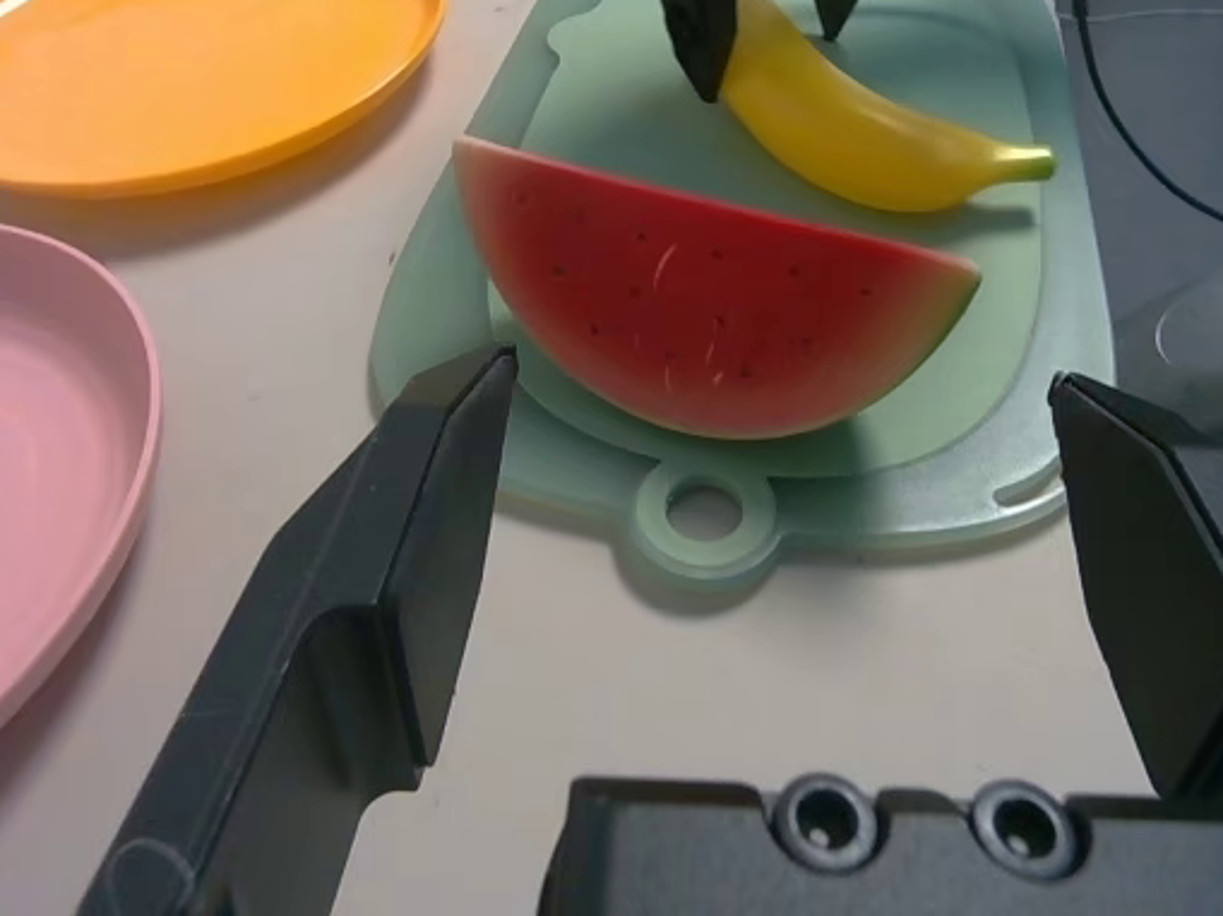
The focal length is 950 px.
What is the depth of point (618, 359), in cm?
22.9
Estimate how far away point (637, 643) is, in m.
0.212
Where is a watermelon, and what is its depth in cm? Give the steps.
Location: (705, 292)
Endpoints: (484, 261), (916, 367)
Size in pixels = √((916 - 484)² + (367 - 261)²) = 445 px
True size ≈ 10.8 cm
Distance = focal length · true size / size in pixels = 950 · 10.8 / 445 = 23.1 cm
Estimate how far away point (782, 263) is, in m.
0.202
